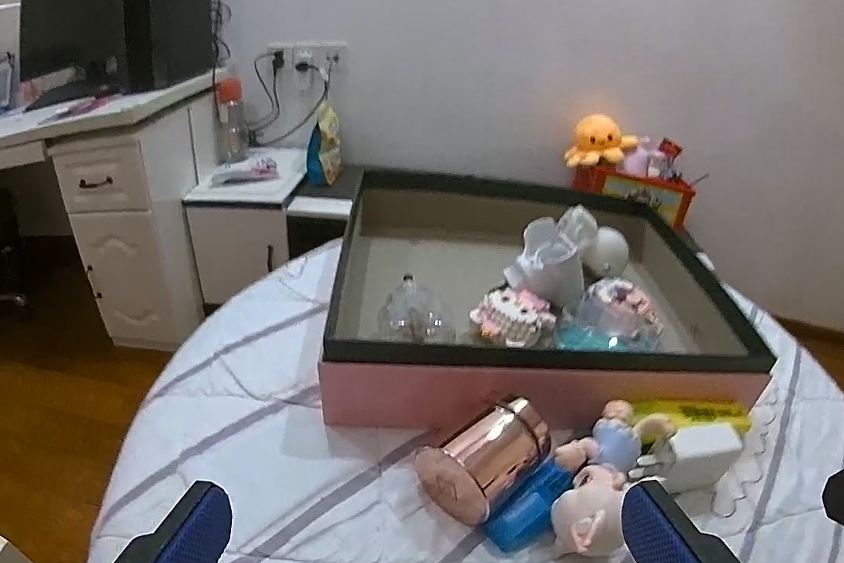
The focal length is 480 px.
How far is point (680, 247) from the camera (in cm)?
35.7
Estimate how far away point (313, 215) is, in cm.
113.2
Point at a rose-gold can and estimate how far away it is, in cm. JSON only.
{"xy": [478, 465], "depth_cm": 19.8}
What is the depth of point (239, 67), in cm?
119.1
